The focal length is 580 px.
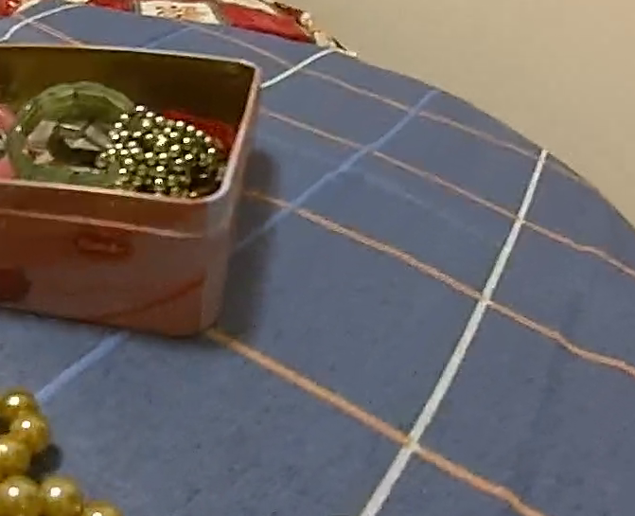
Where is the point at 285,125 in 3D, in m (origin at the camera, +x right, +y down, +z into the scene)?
(-0.016, -0.078, 0.338)

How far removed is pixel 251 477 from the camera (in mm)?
144

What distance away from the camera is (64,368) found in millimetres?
159

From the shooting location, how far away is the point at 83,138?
0.252m

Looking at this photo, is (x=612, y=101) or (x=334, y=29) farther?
(x=334, y=29)

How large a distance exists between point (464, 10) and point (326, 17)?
50.3cm

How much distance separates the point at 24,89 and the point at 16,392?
212mm

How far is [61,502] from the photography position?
0.110 m

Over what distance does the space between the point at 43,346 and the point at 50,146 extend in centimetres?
13.0

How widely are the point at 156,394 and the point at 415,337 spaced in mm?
96

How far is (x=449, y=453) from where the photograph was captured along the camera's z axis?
0.548 feet

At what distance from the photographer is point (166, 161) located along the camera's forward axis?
22.6cm

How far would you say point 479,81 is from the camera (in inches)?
56.17

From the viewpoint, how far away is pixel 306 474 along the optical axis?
0.491 ft

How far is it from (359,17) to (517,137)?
54.44 inches

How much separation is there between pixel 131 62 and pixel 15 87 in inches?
2.69

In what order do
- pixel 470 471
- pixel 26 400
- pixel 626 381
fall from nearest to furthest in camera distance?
pixel 26 400, pixel 470 471, pixel 626 381

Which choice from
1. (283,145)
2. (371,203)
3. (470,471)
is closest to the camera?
(470,471)

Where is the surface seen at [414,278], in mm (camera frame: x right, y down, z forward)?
(40, 7, 238)

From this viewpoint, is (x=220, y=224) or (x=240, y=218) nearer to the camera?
(x=220, y=224)

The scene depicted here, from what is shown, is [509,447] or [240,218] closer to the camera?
[509,447]

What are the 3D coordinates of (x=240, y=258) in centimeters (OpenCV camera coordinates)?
(-3.0, 0.0, 22.3)

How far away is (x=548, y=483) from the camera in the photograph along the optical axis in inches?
6.47
